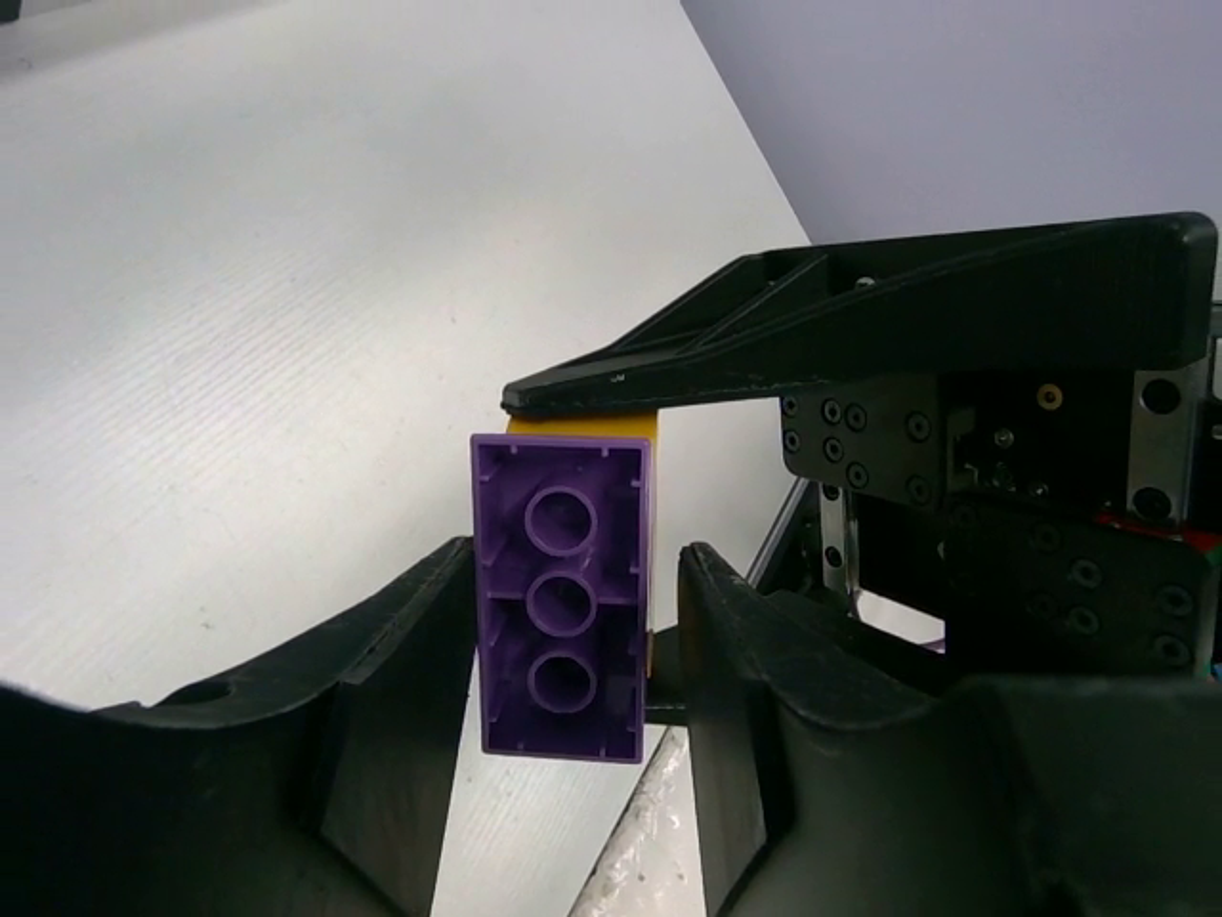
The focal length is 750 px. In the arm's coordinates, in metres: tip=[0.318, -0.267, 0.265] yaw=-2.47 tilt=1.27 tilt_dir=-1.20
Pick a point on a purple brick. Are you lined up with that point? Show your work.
Purple brick: pixel (560, 593)
Going straight down, the gripper lands at: (576, 555)
Gap right in the image ≈ -0.003 m
Gap up in the image ≈ -0.008 m
Image right, in the arm's axes = (cos(yaw), sin(yaw)) = (cos(-2.47), sin(-2.47)) = (-0.783, -0.622)
Image up, in the arm's axes = (-sin(yaw), cos(yaw)) = (0.622, -0.783)
Move = gap right × image right + gap up × image up = -0.003 × (-0.783, -0.622) + (-0.008) × (0.622, -0.783) = (-0.003, 0.008) m
Target = tip + move = (0.318, -0.267) + (-0.003, 0.008) = (0.315, -0.259) m
Length of the move = √((-0.003)² + 0.008²) = 0.009 m
Lined up (within 0.02 m)? 0.009 < 0.02, so yes
